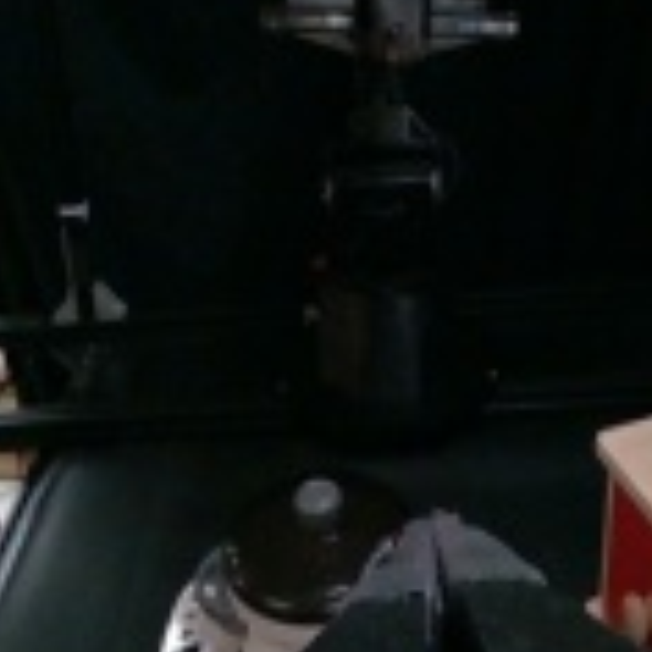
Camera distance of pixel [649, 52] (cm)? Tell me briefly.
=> Estimated at 82.2 cm.
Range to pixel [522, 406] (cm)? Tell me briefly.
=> 80.3 cm from the camera.
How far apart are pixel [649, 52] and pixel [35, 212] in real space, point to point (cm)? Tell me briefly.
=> Looks like 60.2 cm.
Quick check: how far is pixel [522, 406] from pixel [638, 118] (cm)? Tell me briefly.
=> Roughly 24.1 cm in a straight line.
